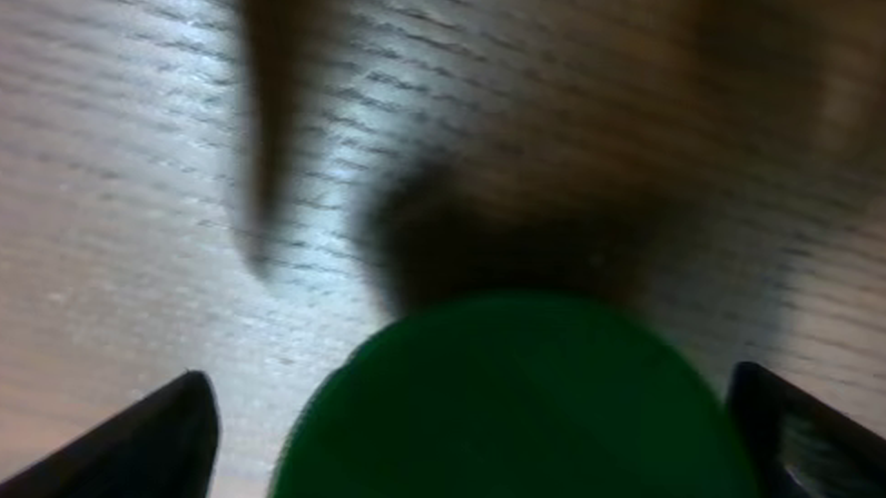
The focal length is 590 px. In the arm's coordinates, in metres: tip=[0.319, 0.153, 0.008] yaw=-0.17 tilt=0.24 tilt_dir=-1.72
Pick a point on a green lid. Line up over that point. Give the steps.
Green lid: at (512, 417)
Spot straight below the gripper: (460, 321)
Gap right in the image ≈ 0.007 m
Gap up in the image ≈ 0.015 m (measured parallel to the ground, though from here the point appears below the landing spot)
Image right, in the arm's axes = (cos(yaw), sin(yaw)) = (cos(-0.17), sin(-0.17)) = (0.986, -0.169)
Image up, in the arm's axes = (-sin(yaw), cos(yaw)) = (0.169, 0.986)
Move = gap right × image right + gap up × image up = 0.007 × (0.986, -0.169) + 0.015 × (0.169, 0.986) = (0.009, 0.014) m
Goal = tip + move = (0.319, 0.153) + (0.009, 0.014) = (0.328, 0.167) m
Distance to move = √(0.009² + 0.014²) = 0.017 m
Lined up to begin with (within 0.02 m)? 0.017 < 0.02, so yes
